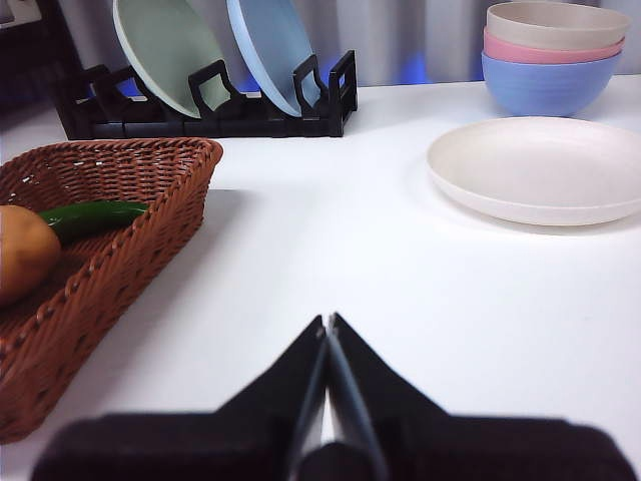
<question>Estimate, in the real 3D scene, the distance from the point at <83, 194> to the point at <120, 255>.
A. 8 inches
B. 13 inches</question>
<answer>A.</answer>
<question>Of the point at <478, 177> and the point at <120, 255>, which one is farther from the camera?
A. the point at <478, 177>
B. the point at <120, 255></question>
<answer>A.</answer>
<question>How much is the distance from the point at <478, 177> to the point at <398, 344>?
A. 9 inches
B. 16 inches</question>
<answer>A.</answer>
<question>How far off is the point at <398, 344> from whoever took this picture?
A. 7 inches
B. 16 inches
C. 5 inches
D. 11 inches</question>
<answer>D.</answer>
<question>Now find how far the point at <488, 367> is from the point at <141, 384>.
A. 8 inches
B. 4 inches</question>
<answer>A.</answer>
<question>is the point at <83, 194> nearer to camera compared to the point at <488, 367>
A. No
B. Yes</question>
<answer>A.</answer>
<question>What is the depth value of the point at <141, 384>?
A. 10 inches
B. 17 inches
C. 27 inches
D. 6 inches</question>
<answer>A.</answer>
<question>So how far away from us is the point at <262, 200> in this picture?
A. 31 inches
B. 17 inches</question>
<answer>B.</answer>
